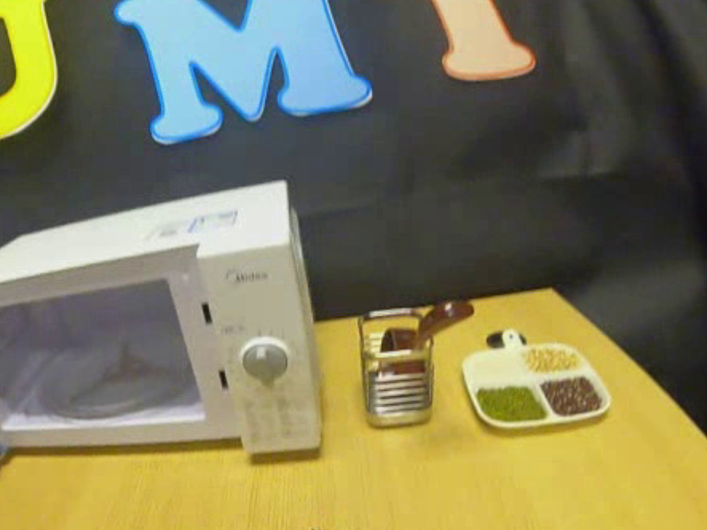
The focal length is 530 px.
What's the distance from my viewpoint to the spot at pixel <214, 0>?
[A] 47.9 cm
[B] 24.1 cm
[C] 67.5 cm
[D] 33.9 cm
C

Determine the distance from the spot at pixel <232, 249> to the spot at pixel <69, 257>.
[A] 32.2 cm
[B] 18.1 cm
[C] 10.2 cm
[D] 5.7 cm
B

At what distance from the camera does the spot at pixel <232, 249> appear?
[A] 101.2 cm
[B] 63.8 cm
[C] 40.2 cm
C

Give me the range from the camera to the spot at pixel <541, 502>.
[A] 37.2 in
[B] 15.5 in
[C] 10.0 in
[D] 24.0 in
B

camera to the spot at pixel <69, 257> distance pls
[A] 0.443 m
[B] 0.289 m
A

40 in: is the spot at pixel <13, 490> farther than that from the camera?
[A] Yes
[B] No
B

